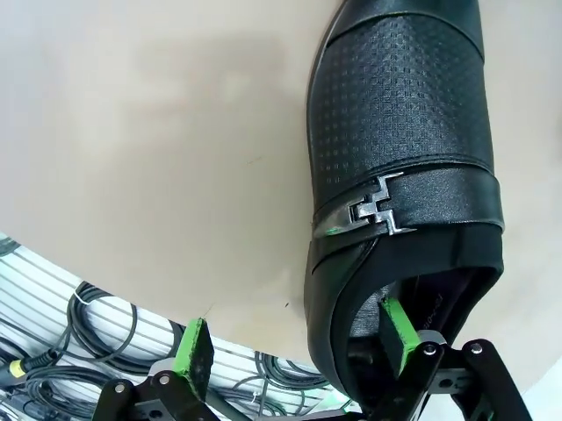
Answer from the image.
Q1. What's the camera depth reading for the spot at pixel (x=510, y=246) in millimetres? Roughly is fine.
A1. Measured from the camera, the spot at pixel (x=510, y=246) is 215 millimetres away.

Q2. Guess how far the spot at pixel (x=304, y=323) is from the lens. Give it in millimetres. Roughly is fine.
A2. The scene depth at the spot at pixel (x=304, y=323) is 226 millimetres.

Q3. Which one is less deep in the scene, the shoe at (x=399, y=158) or the spot at pixel (x=226, y=207)?
A3. Out of the shoe at (x=399, y=158) and the spot at pixel (x=226, y=207), closest to the camera is the shoe at (x=399, y=158).

Q4. is the spot at pixel (x=240, y=91) further away than 360 millimetres from cam
A4. no

Q5. Does the spot at pixel (x=279, y=33) or the spot at pixel (x=200, y=230) sit farther from the camera?
A5. Of the spot at pixel (x=279, y=33) and the spot at pixel (x=200, y=230), the one sitting further away is the spot at pixel (x=200, y=230).

Q6. Is it more than 300 millimetres from the camera to the spot at pixel (x=327, y=93)?
A6. no

Q7. Straight-line distance, the spot at pixel (x=240, y=91) to the shoe at (x=399, y=158) in millimetres? Roughly is fine.
A7. The distance from the spot at pixel (x=240, y=91) to the shoe at (x=399, y=158) is 86 millimetres.

Q8. How far is the spot at pixel (x=510, y=246) located from the spot at pixel (x=200, y=230) in millimetres? Roughly is fine.
A8. Between the spot at pixel (x=510, y=246) and the spot at pixel (x=200, y=230), the distance is 242 millimetres.

